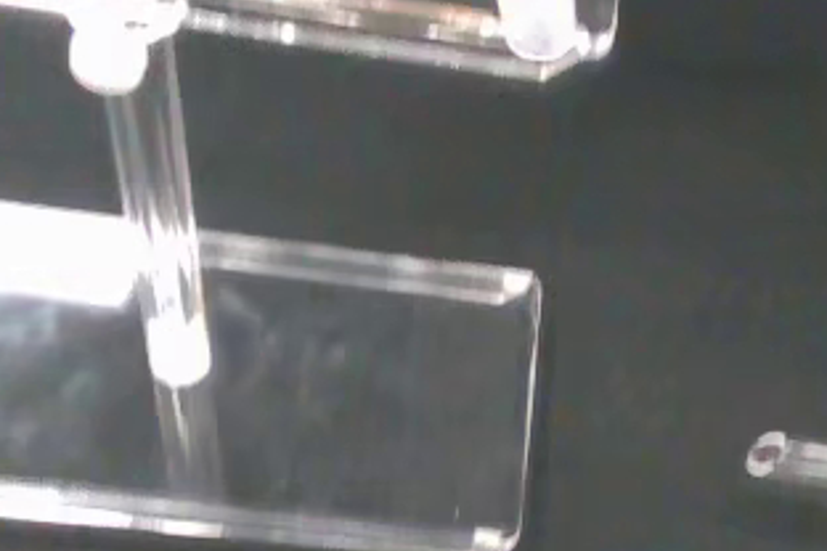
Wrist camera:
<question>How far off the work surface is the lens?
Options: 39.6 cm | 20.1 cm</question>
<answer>39.6 cm</answer>
